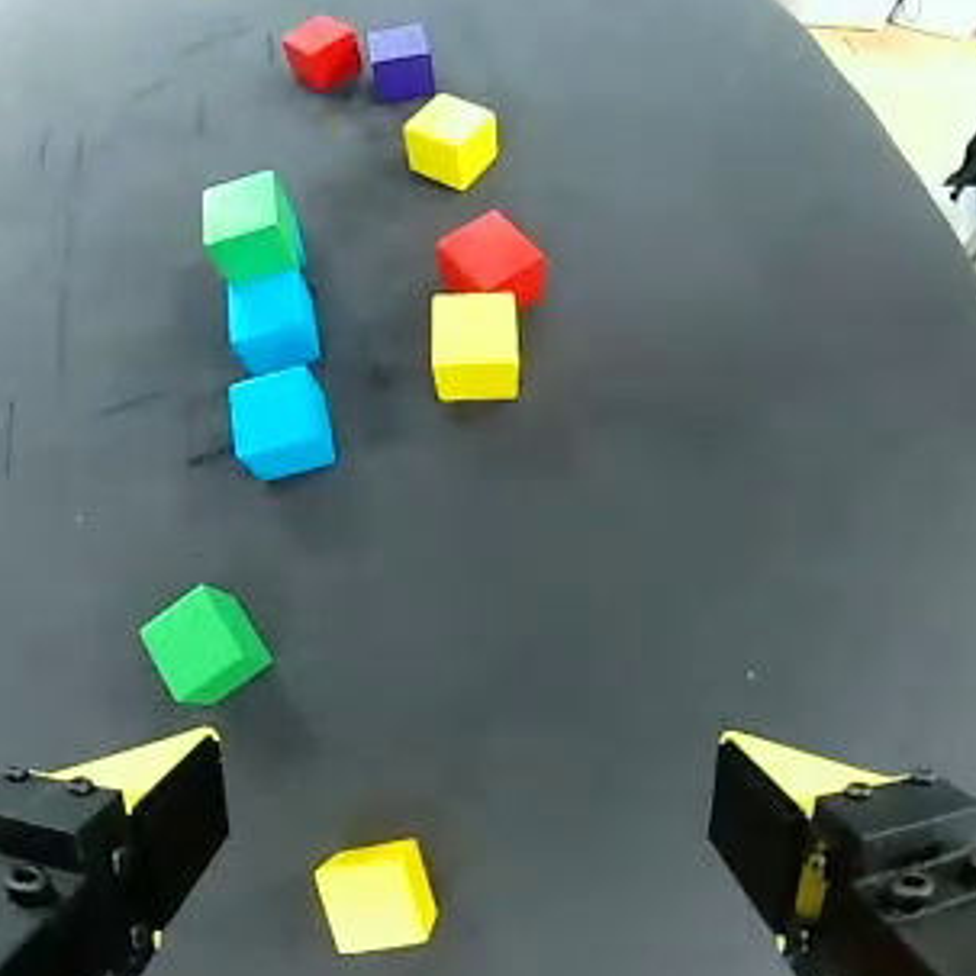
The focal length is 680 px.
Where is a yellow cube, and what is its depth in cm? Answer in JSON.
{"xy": [452, 140], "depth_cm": 26.6}
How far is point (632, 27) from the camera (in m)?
0.330
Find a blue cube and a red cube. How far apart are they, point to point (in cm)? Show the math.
Blue cube: pixel (281, 423), depth: about 23.3 cm
Red cube: pixel (488, 256), depth: about 24.7 cm
Difference in the image plane: about 9.8 cm
Depth difference = 24.7 - 23.3 = 1.4 cm
Straight-line distance = sqrt(difference in the image plane^2 + depth difference^2) = sqrt(9.8^2 + 1.4^2) = 9.9 cm
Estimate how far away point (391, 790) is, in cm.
22.2
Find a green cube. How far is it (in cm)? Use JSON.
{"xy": [201, 642], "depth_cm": 21.2}
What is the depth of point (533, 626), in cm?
23.6
